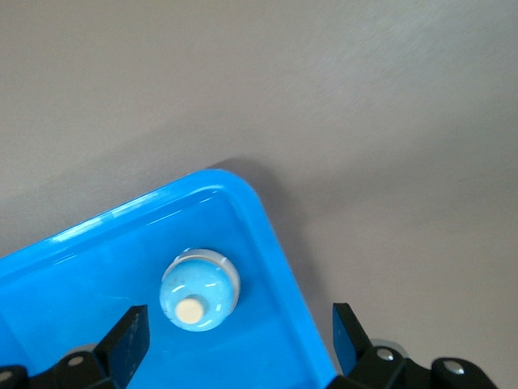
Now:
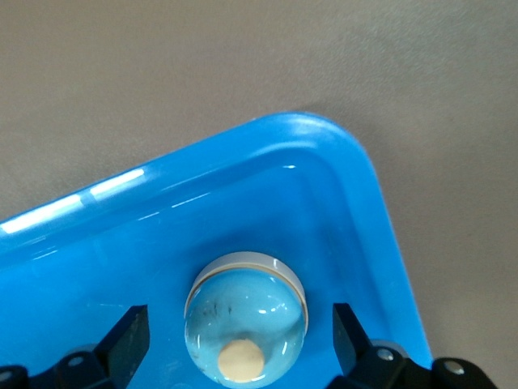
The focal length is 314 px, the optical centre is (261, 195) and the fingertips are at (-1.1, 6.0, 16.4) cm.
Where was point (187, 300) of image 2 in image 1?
[162, 279]
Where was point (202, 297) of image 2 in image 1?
[169, 275]
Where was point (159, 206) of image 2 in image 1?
[143, 222]
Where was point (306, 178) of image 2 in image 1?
[229, 203]
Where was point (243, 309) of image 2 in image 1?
[192, 282]
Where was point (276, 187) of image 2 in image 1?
[215, 208]
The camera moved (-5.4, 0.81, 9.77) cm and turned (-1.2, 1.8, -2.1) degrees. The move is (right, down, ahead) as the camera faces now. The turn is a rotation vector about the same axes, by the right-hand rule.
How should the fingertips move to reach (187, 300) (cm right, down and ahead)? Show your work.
Match in image 1: (162, 279)
Lens distortion: small
Corrected for the turn = (162, 279) rotated by (1.2, -1.8, 2.1) degrees = (149, 269)
Disparity in x = 149 − 187 = -38 px
Pixels from centre = 149 − 261 = -112 px
Depth = (focal length × move right − pixels from centre × move ahead) ÷ disparity = (314 × (-5.4) − (-112) × 9.77) ÷ (-38) = (-1695.6 − (-1094.24)) ÷ (-38) = -601.36 ÷ (-38) = 15.8 cm
Right of the camera = (x − centre x) × depth ÷ focal length = (187 − 261) × 15.8 ÷ 314 = -3.7 cm
Down from the camera = (y − centre y) × depth ÷ focal length = (300 − 195) × 15.8 ÷ 314 = 5.3 cm
Offset = (right, down, depth) − fingertips = (-3.7, 5.3, 15.8) − (-1.1, 6.0, 16.4) = (-2.6, -0.7, -0.6) cm
If I closed now, would that point be between the fingertips? maybe
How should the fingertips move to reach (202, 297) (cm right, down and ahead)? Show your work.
Match in image 1: (169, 275)
Lens distortion: small
Corrected for the turn = (169, 275) rotated by (1.2, -1.8, 2.1) degrees = (156, 265)
Disparity in x = 156 − 202 = -46 px
Pixels from centre = 156 − 261 = -105 px
Depth = (focal length × move right − pixels from centre × move ahead) ÷ disparity = (314 × (-5.4) − (-105) × 9.77) ÷ (-46) = (-1695.6 − (-1025.85)) ÷ (-46) = -669.75 ÷ (-46) = 14.6 cm
Right of the camera = (x − centre x) × depth ÷ focal length = (202 − 261) × 14.6 ÷ 314 = -2.7 cm
Down from the camera = (y − centre y) × depth ÷ focal length = (297 − 195) × 14.6 ÷ 314 = 4.7 cm
Offset = (right, down, depth) − fingertips = (-2.7, 4.7, 14.6) − (-1.1, 6.0, 16.4) = (-1.6, -1.3, -1.8) cm
If I closed now, would that point be between the fingertips? maybe
